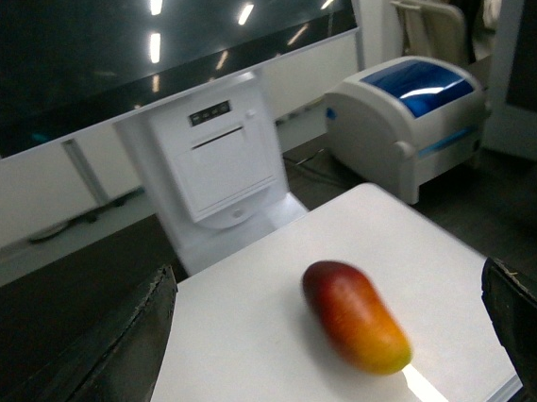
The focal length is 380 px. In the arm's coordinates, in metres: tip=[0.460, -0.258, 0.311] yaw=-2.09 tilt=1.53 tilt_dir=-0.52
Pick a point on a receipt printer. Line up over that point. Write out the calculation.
Receipt printer: at (209, 153)
Going straight down, the gripper lands: below the image
Offset right in the image ≈ -0.119 m
Offset up in the image ≈ 0.312 m
Image right, in the arm's axes = (cos(yaw), sin(yaw)) = (cos(-2.09), sin(-2.09)) = (-0.496, -0.868)
Image up, in the arm's axes = (-sin(yaw), cos(yaw)) = (0.868, -0.496)
Move = offset right × image right + offset up × image up = -0.119 × (-0.496, -0.868) + 0.312 × (0.868, -0.496) = (0.330, -0.051) m
New position = tip + move = (0.460, -0.258) + (0.330, -0.051) = (0.790, -0.309) m
Distance to move = √(0.330² + (-0.051)²) = 0.334 m
Already lined up (within 0.02 m)? 0.334 ≥ 0.02, so no
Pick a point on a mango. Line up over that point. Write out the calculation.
Mango: at (354, 317)
Going straight down, the gripper lands: below the image
Offset right in the image ≈ 0.014 m
Offset up in the image ≈ 0.130 m
Image right, in the arm's axes = (cos(yaw), sin(yaw)) = (cos(-2.09), sin(-2.09)) = (-0.496, -0.868)
Image up, in the arm's axes = (-sin(yaw), cos(yaw)) = (0.868, -0.496)
Move = offset right × image right + offset up × image up = 0.014 × (-0.496, -0.868) + 0.130 × (0.868, -0.496) = (0.106, -0.077) m
New position = tip + move = (0.460, -0.258) + (0.106, -0.077) = (0.566, -0.335) m
Distance to move = √(0.106² + (-0.077)²) = 0.131 m
Already lined up (within 0.02 m)? 0.131 ≥ 0.02, so no
